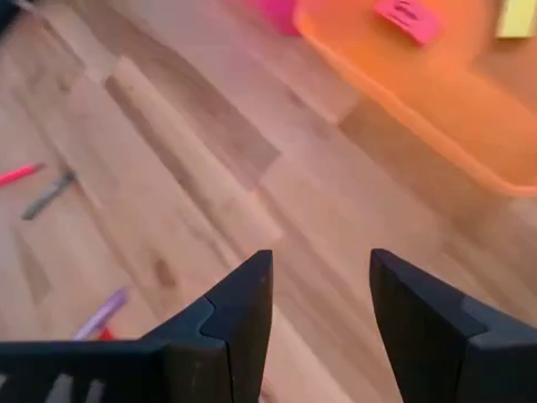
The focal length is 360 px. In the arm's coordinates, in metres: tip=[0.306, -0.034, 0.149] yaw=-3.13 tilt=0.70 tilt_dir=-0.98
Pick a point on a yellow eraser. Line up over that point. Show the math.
Yellow eraser: pixel (516, 22)
Where the gripper would land: (403, 273)
Offset right in the picture ≈ 0.084 m
Offset up in the picture ≈ 0.164 m
Picture right, in the arm's axes = (cos(yaw), sin(yaw)) = (cos(-3.13), sin(-3.13)) = (-1.000, -0.012)
Picture up, in the arm's axes = (-sin(yaw), cos(yaw)) = (0.012, -1.000)
Move = offset right × picture right + offset up × picture up = 0.084 × (-1.000, -0.012) + 0.164 × (0.012, -1.000) = (-0.082, -0.165) m
Goal = tip + move = (0.306, -0.034) + (-0.082, -0.165) = (0.224, -0.199) m
Distance to move = √((-0.082)² + (-0.165)²) = 0.184 m
Already lined up (within 0.02 m)? 0.184 ≥ 0.02, so no
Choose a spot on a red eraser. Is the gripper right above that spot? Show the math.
Red eraser: pixel (414, 18)
Where the gripper would land: (403, 273)
Offset right in the picture ≈ 0.020 m
Offset up in the picture ≈ 0.186 m
Picture right, in the arm's axes = (cos(yaw), sin(yaw)) = (cos(-3.13), sin(-3.13)) = (-1.000, -0.012)
Picture up, in the arm's axes = (-sin(yaw), cos(yaw)) = (0.012, -1.000)
Move = offset right × picture right + offset up × picture up = 0.020 × (-1.000, -0.012) + 0.186 × (0.012, -1.000) = (-0.018, -0.186) m
Goal = tip + move = (0.306, -0.034) + (-0.018, -0.186) = (0.288, -0.220) m
Distance to move = √((-0.018)² + (-0.186)²) = 0.187 m
Lined up (within 0.02 m)? 0.187 ≥ 0.02, so no
